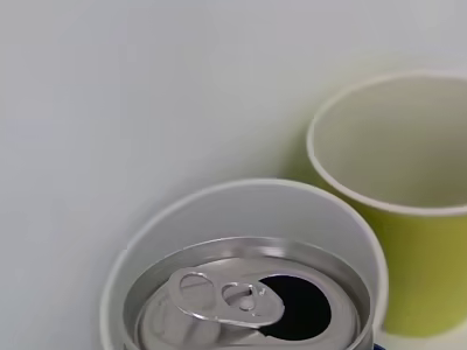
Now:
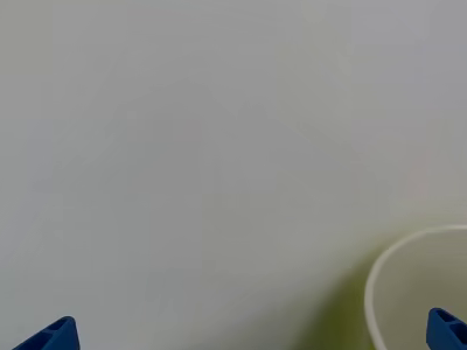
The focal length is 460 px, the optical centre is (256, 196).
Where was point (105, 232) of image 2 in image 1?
[108, 105]
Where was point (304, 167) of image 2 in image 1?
[246, 48]
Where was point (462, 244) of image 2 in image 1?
[396, 98]
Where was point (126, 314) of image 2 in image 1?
[134, 163]
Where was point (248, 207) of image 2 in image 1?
[207, 81]
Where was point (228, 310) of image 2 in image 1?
[209, 161]
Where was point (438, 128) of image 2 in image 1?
[359, 5]
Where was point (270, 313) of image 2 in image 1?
[243, 164]
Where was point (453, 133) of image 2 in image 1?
[375, 7]
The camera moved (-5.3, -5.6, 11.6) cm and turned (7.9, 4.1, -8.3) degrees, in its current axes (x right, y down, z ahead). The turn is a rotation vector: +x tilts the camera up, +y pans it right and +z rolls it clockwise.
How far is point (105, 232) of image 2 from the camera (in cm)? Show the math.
Same point in image 1: (108, 105)
Lens distortion: small
Corrected for the turn = (108, 105) rotated by (-7.9, -4.1, 8.3) degrees = (85, 145)
Shift in y = 145 − 232 = -87 px
Pixels from centre = 145 − 196 = -51 px
Depth = (focal length × move down − pixels from centre × move ahead) ÷ shift = (460 × (-5.6) − (-51) × 11.6) ÷ (-87) = (-2576 − (-591.6)) ÷ (-87) = -1984.4 ÷ (-87) = 22.8 cm
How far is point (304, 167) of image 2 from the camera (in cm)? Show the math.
Same point in image 1: (246, 48)
Lens distortion: small
Corrected for the turn = (246, 48) rotated by (-7.9, -4.1, 8.3) degrees = (230, 113)
Shift in x = 230 − 304 = -74 px
Pixels from centre = 230 − 256 = -26 px
Depth = (focal length × move right − pixels from centre × move ahead) ÷ shift = (460 × (-5.3) − (-26) × 11.6) ÷ (-74) = (-2438 − (-301.6)) ÷ (-74) = -2136.4 ÷ (-74) = 28.9 cm
